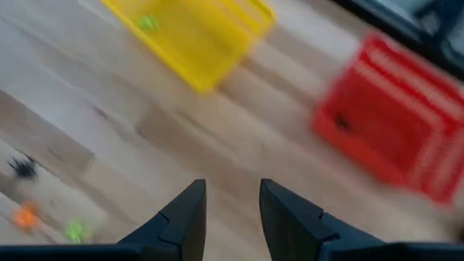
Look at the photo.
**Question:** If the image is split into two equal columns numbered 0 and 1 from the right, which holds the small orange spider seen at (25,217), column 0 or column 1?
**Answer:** column 1

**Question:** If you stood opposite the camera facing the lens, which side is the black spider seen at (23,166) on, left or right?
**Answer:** right

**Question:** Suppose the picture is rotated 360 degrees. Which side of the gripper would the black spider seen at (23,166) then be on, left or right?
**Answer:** left

